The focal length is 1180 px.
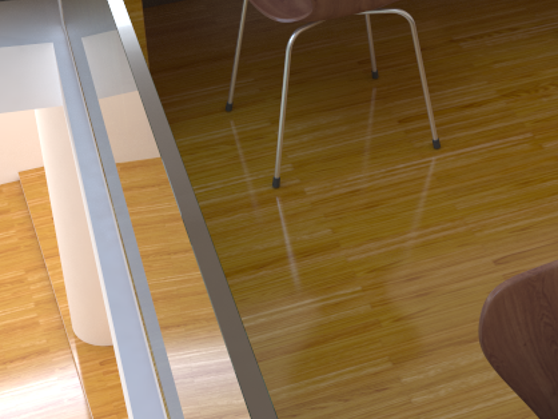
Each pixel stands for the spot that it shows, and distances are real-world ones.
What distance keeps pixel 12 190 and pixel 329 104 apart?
5311 mm

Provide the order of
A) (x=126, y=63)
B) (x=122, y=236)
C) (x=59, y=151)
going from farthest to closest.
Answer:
(x=59, y=151)
(x=122, y=236)
(x=126, y=63)

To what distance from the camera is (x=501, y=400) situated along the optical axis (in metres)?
2.19

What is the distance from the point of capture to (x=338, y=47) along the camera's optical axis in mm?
3260

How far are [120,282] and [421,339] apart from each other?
0.77 m

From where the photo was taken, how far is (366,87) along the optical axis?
3.08 m

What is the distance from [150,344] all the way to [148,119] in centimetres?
86

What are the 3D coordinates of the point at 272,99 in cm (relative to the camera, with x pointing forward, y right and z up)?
(305, -2, 29)

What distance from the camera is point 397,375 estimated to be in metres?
2.25

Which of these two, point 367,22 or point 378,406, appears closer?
point 378,406

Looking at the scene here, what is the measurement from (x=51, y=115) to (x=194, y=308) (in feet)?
14.7

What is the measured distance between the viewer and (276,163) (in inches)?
107

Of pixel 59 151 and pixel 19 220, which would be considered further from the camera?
pixel 19 220

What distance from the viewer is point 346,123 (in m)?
2.95

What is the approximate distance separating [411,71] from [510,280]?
1.81m

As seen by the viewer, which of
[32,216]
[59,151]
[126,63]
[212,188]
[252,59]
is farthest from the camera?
[32,216]

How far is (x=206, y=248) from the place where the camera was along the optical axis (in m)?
1.34

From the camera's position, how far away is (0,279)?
722 cm

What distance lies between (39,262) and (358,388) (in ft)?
17.6

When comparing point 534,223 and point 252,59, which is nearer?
point 534,223

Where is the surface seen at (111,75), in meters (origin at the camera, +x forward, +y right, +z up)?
(2.04, -0.29, 0.23)

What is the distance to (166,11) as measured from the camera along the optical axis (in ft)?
11.4

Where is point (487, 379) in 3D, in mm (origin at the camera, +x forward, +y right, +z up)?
(2230, 386, -313)
